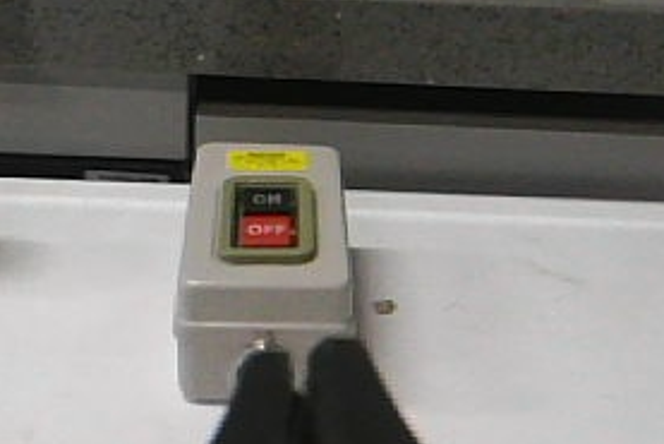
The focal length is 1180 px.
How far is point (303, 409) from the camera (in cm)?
9.8
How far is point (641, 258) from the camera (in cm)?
50.1
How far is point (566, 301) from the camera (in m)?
0.468
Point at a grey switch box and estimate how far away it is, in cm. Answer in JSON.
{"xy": [267, 248], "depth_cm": 39.4}
